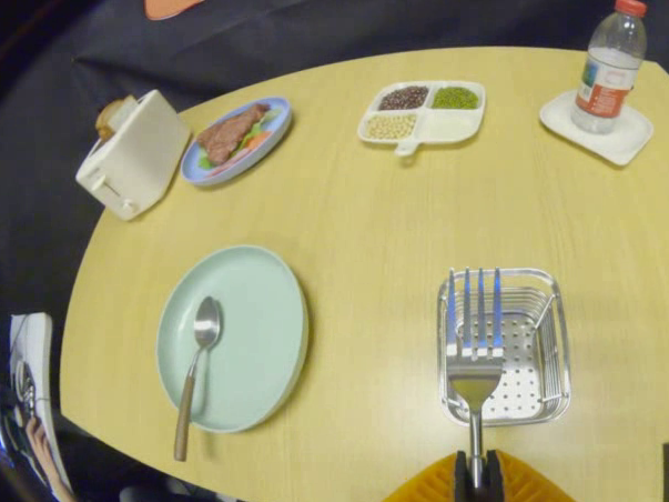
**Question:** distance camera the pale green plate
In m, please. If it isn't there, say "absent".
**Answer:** 0.338 metres

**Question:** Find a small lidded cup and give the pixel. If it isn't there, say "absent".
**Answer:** absent

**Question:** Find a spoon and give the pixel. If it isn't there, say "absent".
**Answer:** column 196, row 365

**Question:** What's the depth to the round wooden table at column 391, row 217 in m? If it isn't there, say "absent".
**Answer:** 0.374 metres

